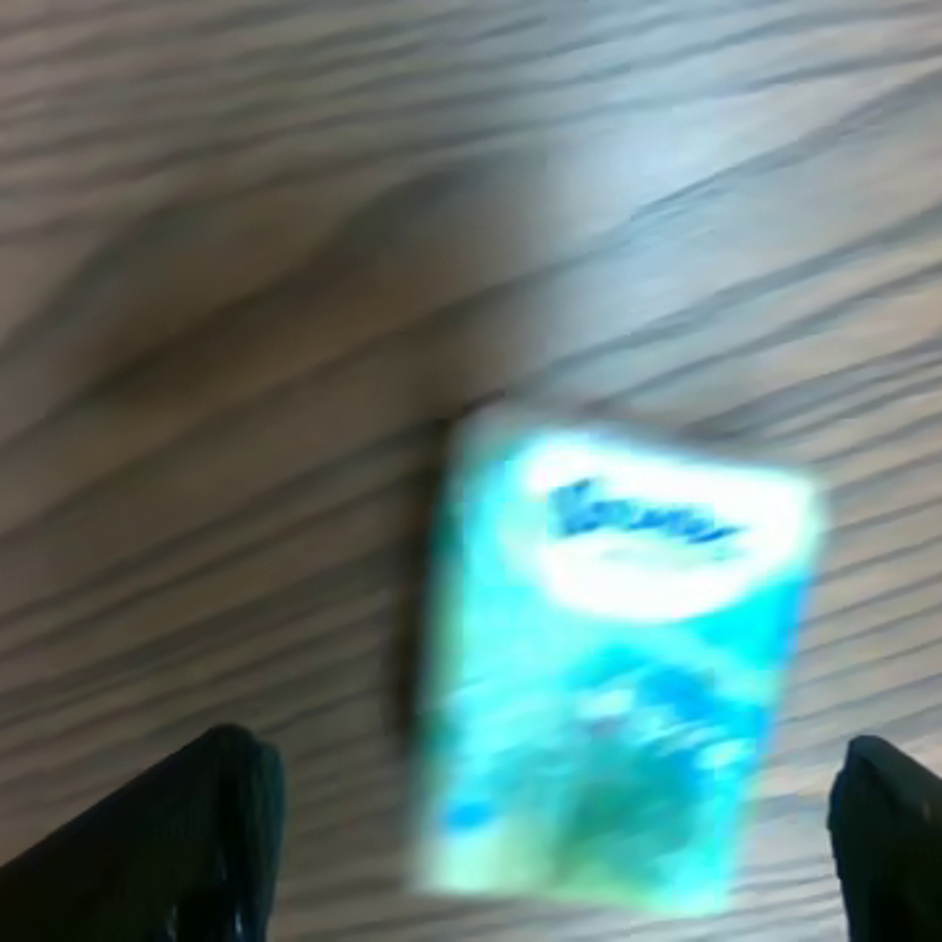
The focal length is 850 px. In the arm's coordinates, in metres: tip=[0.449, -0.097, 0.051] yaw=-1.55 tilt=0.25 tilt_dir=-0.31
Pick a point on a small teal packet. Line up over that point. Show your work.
Small teal packet: pixel (610, 652)
Spot straight below the gripper: (527, 665)
Offset right in the image ≈ 0.012 m
Offset up in the image ≈ 0.002 m
Image right, in the arm's axes = (cos(yaw), sin(yaw)) = (cos(-1.55), sin(-1.55)) = (0.021, -1.000)
Image up, in the arm's axes = (-sin(yaw), cos(yaw)) = (1.000, 0.021)
Move = offset right × image right + offset up × image up = 0.012 × (0.021, -1.000) + 0.002 × (1.000, 0.021) = (0.002, -0.012) m
New position = tip + move = (0.449, -0.097) + (0.002, -0.012) = (0.451, -0.109) m
Distance to move = √(0.002² + (-0.012)²) = 0.012 m
Lined up already (within 0.02 m)? 0.012 < 0.02, so yes
